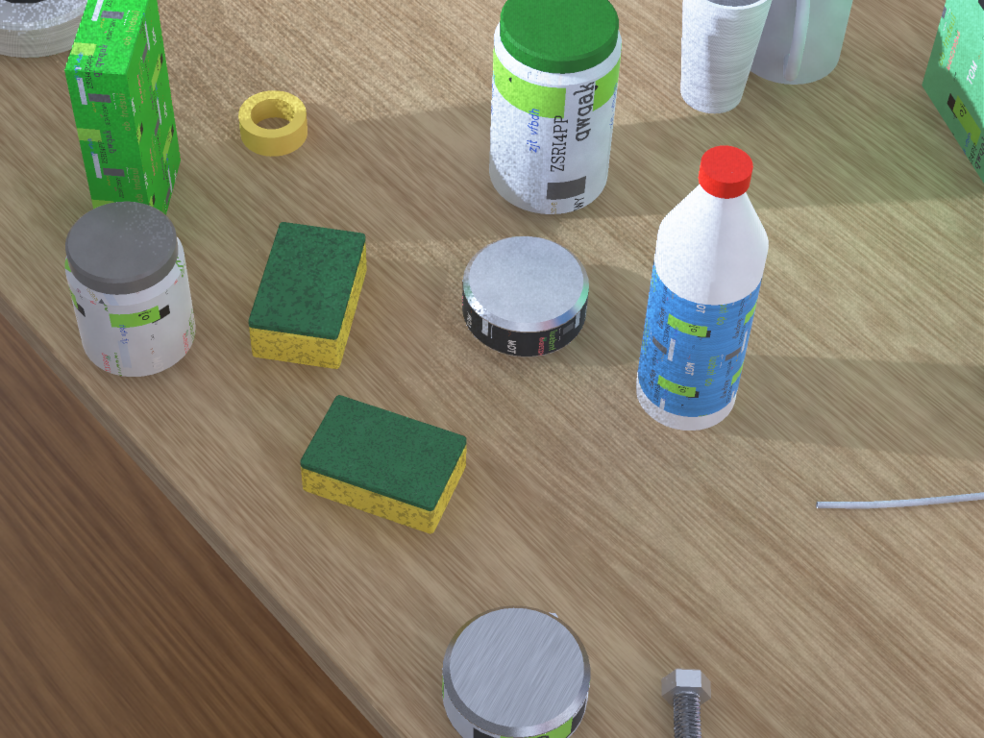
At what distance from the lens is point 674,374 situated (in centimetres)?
115.8

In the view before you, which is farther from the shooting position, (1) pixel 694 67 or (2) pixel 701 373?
(1) pixel 694 67

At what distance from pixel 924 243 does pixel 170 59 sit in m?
0.582

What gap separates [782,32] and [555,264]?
0.926 feet

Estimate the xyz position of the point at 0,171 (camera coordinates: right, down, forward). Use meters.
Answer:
(-0.355, -0.143, 1.326)

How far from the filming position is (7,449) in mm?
2198

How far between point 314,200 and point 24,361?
1071mm

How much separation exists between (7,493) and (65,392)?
0.518 feet

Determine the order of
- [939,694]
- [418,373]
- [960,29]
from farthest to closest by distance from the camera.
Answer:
[960,29]
[418,373]
[939,694]

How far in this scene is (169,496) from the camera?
118.3 centimetres

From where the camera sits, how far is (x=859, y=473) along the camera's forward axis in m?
1.182

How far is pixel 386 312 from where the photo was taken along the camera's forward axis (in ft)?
4.114

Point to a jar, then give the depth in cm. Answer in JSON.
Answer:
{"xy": [553, 102], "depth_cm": 122.1}

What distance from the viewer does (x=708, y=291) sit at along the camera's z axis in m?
1.090

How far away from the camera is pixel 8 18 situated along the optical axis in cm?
137.5

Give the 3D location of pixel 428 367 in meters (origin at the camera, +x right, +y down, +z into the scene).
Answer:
(-0.043, -0.001, 1.226)

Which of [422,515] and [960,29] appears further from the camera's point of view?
[960,29]

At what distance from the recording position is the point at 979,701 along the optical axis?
1082mm
